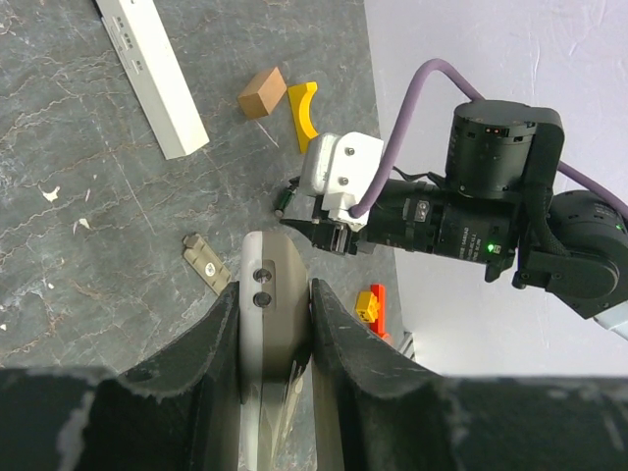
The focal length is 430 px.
Question: The spot at pixel (316, 112) closer than the spot at pixel (209, 332)?
Answer: Nope.

Question: The spot at pixel (271, 68) closer than the spot at pixel (341, 184)?
Answer: Nope.

Question: The spot at pixel (48, 57) closer than the spot at pixel (406, 192)?
Answer: Yep.

Question: Estimate how far from the lens the spot at pixel (596, 251) is. Answer in cm.
Answer: 29.8 centimetres.

Question: What distance is there between the spot at pixel (209, 332) and the spot at pixel (596, 251)? Answer in cm.
Answer: 29.4 centimetres.

Question: What is the true 3D distance from the spot at pixel (271, 68) to the spot at pixel (406, 192)? Answer in cm.
Answer: 21.1 centimetres.

Question: Distance, the spot at pixel (341, 184) to the spot at pixel (316, 112)? Answer in cm.
Answer: 28.4 centimetres.

